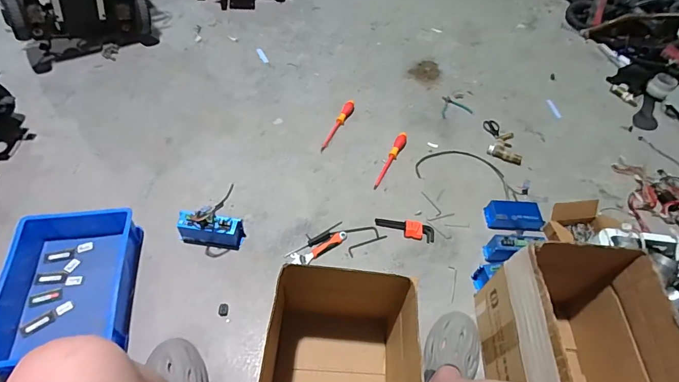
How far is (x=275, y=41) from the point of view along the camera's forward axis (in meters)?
1.590

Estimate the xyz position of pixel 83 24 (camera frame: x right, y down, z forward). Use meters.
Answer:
(-0.920, -0.601, 1.426)

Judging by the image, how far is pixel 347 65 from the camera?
1528 millimetres

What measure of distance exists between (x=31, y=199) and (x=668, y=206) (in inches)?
71.73

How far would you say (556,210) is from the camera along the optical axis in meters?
1.120

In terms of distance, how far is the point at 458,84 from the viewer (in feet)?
4.910

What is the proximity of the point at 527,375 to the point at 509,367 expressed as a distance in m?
0.079

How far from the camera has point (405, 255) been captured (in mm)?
1076

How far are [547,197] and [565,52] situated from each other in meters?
0.805

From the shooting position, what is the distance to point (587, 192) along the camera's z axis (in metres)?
1.235

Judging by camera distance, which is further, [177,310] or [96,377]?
[177,310]

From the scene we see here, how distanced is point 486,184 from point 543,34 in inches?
37.37

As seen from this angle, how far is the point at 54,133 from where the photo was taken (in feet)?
4.011

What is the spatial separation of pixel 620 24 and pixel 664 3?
206mm

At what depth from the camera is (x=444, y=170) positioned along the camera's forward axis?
4.084ft

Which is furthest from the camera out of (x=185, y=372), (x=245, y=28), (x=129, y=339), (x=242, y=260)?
(x=245, y=28)

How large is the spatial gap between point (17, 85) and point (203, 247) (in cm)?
93.4

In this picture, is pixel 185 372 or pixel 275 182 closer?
pixel 185 372

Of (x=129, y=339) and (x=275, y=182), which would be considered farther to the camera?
(x=275, y=182)

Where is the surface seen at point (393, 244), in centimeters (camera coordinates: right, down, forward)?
(15.1, 14.9, 108.3)

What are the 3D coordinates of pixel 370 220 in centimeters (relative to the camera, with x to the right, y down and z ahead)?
(9.0, 8.5, 112.4)

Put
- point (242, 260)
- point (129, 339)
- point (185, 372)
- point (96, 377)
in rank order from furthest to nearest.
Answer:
1. point (242, 260)
2. point (129, 339)
3. point (185, 372)
4. point (96, 377)

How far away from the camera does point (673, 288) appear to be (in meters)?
0.865
